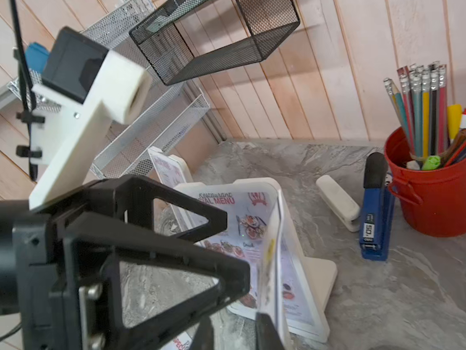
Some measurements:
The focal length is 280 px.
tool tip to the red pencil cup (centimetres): 33.4
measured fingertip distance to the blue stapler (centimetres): 37.2
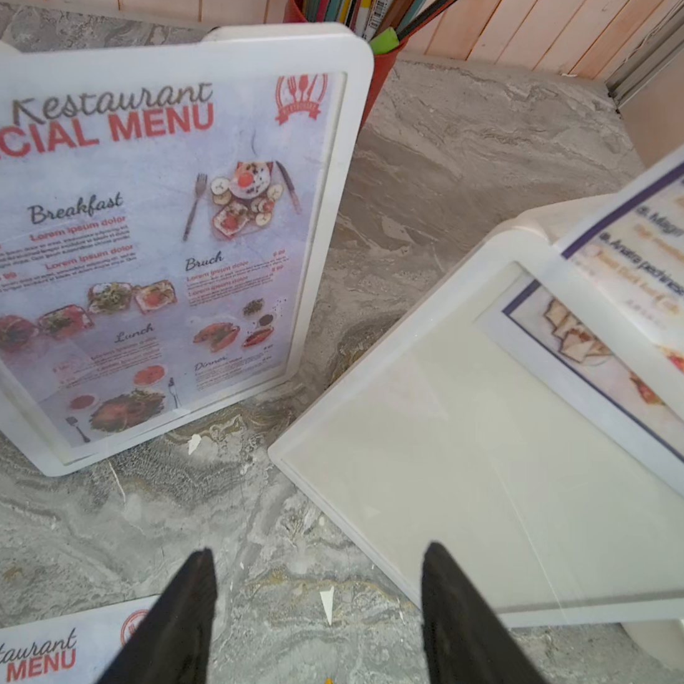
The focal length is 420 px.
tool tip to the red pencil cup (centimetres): 31.6
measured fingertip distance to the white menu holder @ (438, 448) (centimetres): 11.7
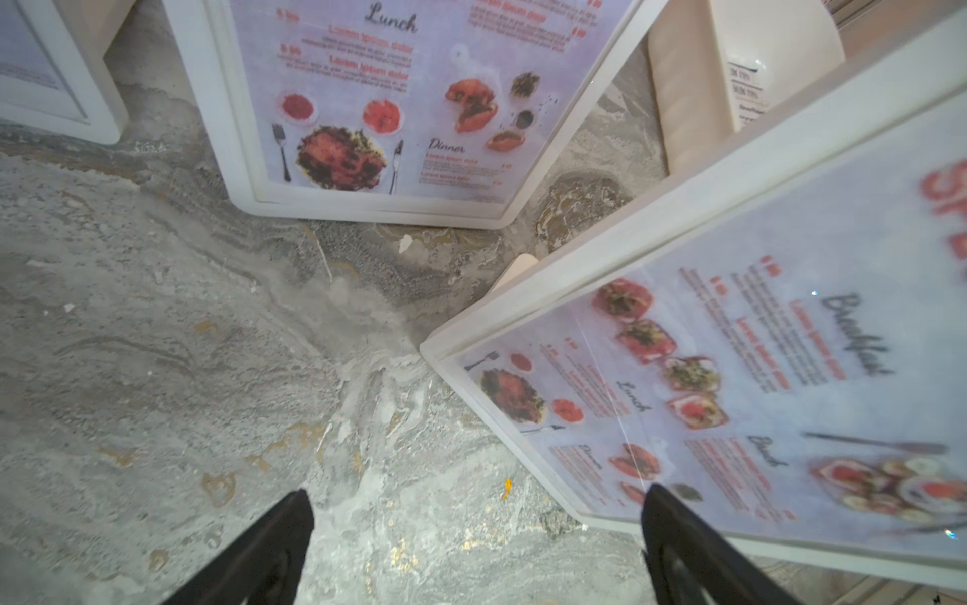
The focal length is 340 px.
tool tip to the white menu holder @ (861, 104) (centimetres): 12.1
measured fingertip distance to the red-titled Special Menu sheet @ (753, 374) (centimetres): 9.8
